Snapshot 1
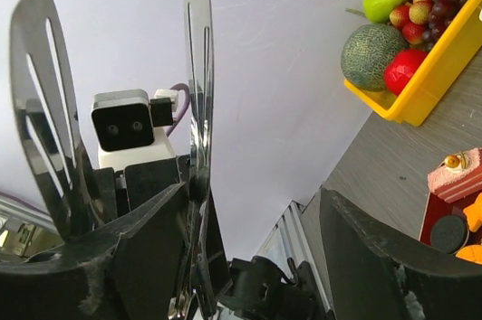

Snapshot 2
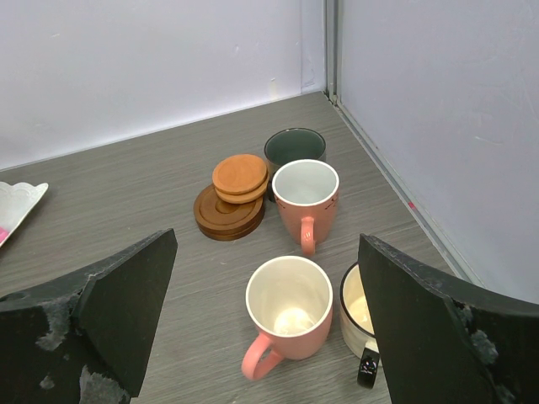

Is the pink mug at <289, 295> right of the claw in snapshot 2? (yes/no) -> yes
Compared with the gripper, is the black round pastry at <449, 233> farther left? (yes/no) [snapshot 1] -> no
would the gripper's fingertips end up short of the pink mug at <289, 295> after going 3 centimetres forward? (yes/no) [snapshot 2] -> yes
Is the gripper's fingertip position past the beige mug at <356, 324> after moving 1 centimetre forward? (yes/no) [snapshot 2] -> no
